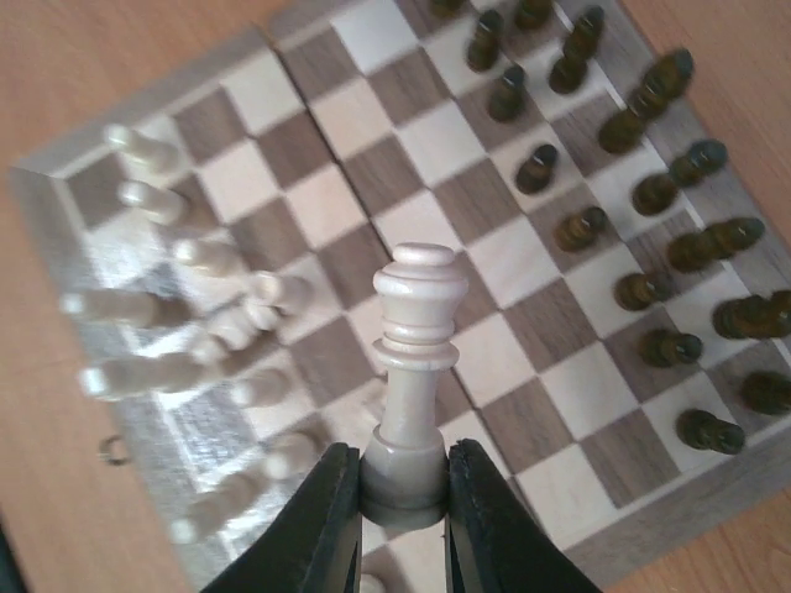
Q: Need to know how long the pawn located at (701, 431) is before moving on.
A. 0.044 metres
B. 0.025 metres
A: B.
Q: Edge to edge, how wide is the pawn located at (701, 431)?
A: 0.012 metres.
